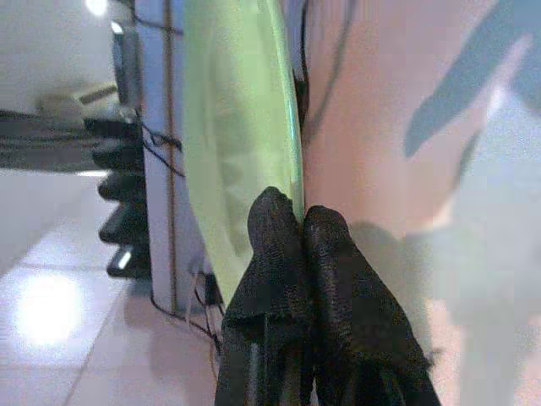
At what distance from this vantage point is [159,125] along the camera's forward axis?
541mm

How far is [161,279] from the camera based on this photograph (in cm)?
70.9

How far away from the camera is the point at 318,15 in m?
0.413

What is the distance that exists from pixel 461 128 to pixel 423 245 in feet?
0.168

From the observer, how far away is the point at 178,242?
0.682 meters

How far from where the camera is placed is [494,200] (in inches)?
4.37

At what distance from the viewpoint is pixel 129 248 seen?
0.782m

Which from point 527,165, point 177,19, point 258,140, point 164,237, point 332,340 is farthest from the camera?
point 164,237

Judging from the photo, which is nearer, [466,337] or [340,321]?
[340,321]

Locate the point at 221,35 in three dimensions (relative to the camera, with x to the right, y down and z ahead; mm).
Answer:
(-27, -92, 180)

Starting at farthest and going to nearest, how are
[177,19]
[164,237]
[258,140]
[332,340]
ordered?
[164,237] > [177,19] > [258,140] > [332,340]

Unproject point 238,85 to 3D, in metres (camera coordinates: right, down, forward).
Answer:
(-0.018, -0.066, 0.182)

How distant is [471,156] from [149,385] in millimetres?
679

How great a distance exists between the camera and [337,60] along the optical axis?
32.3cm

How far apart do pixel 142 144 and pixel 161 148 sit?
0.032 m

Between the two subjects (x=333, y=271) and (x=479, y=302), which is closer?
(x=333, y=271)

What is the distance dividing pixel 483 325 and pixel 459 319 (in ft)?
0.036

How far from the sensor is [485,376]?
0.112m

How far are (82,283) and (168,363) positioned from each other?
0.333 meters

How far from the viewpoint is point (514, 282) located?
0.337 ft

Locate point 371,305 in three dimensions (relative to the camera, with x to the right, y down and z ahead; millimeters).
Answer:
(18, 18, 64)

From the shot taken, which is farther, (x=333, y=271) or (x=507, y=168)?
(x=507, y=168)

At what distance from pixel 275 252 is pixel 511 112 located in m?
0.092
